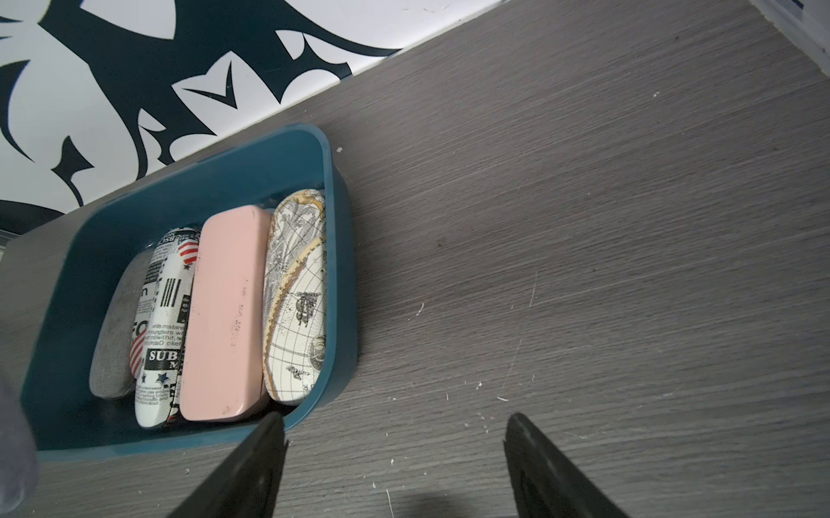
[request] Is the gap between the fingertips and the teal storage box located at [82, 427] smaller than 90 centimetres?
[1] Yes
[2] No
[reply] [1]
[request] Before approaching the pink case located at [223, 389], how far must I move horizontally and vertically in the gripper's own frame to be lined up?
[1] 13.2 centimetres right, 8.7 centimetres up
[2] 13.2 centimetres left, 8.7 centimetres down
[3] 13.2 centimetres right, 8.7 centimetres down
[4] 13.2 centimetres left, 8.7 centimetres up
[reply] [2]
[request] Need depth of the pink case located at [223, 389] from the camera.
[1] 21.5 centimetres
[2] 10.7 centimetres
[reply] [1]
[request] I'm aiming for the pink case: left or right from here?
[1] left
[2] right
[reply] [1]
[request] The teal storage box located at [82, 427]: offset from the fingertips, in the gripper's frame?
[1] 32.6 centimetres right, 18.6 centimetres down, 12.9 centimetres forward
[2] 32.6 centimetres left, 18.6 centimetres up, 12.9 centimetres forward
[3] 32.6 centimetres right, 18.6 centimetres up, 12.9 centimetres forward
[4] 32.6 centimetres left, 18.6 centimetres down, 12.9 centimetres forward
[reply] [4]
